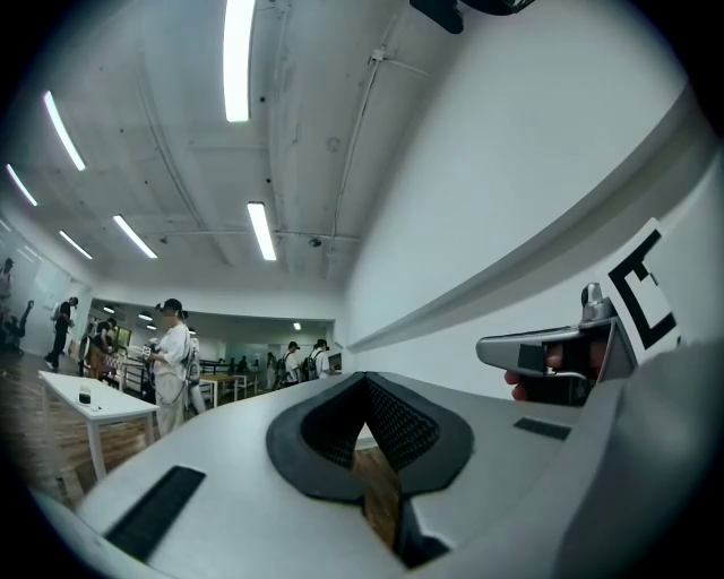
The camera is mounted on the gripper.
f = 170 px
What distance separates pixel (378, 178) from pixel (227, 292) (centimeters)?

380.5cm.

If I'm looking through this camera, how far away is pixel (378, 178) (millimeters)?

1866mm.

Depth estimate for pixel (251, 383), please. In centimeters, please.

446.6cm.

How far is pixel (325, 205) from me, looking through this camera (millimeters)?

2344mm.

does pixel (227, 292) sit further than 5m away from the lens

No.

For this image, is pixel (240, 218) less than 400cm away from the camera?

Yes.

